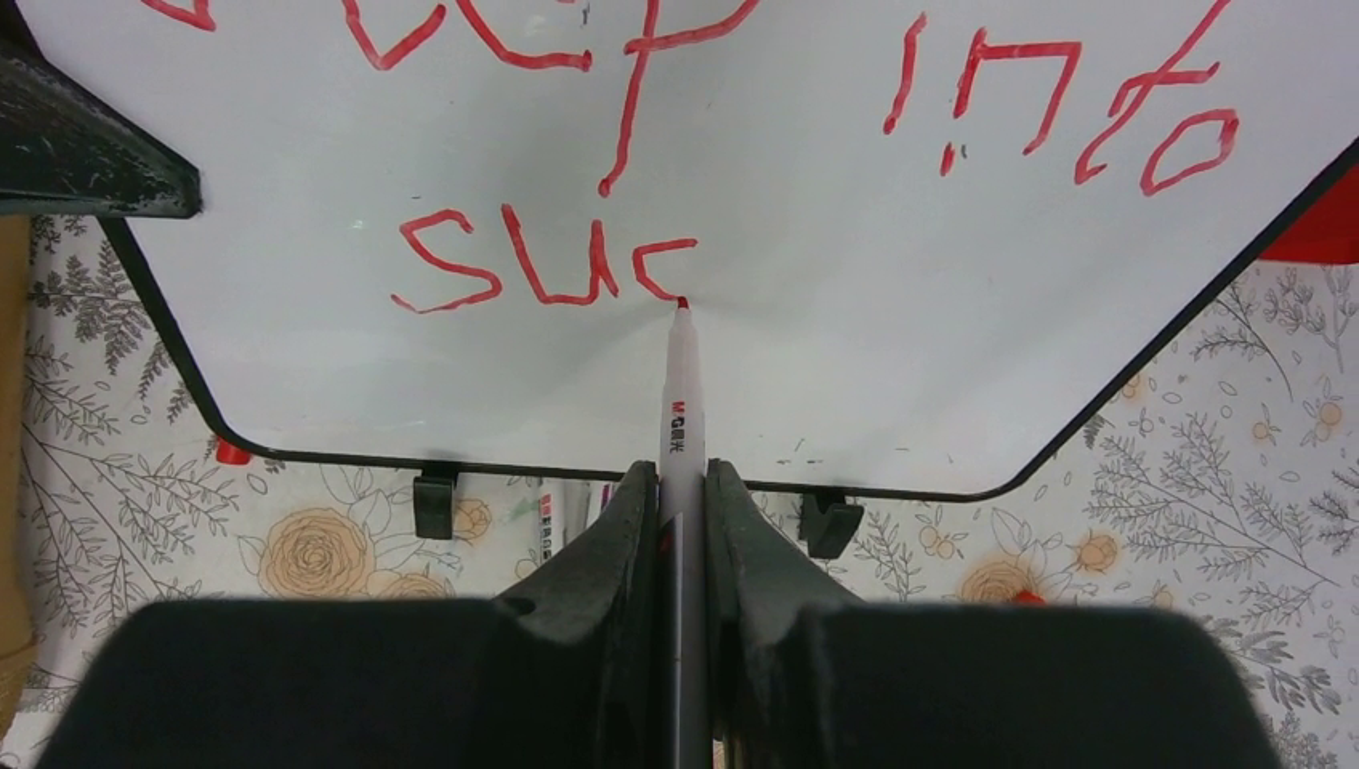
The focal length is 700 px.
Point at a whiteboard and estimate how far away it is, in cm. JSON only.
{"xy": [936, 233], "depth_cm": 18.1}
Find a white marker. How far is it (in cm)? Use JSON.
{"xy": [686, 732], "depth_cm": 8.6}
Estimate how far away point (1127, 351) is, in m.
0.220
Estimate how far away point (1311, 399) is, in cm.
34.0
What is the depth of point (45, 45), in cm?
13.4
